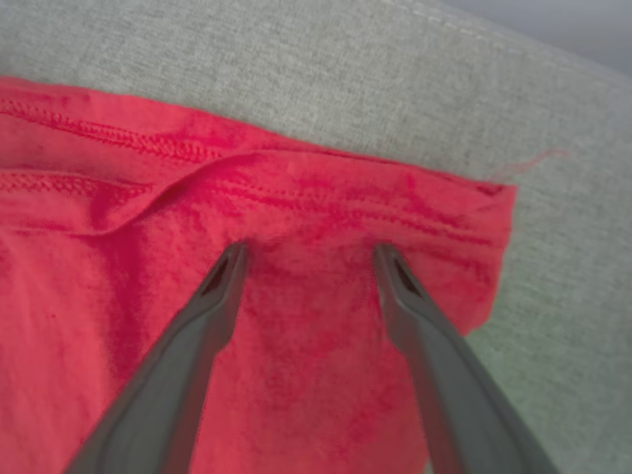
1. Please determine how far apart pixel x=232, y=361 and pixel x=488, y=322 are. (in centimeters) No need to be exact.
9 centimeters
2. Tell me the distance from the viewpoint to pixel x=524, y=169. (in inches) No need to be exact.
5 inches
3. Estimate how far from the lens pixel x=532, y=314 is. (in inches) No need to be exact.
4 inches
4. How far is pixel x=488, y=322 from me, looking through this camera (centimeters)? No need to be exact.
11 centimeters
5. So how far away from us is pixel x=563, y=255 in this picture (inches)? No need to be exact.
4 inches
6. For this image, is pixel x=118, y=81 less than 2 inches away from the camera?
no
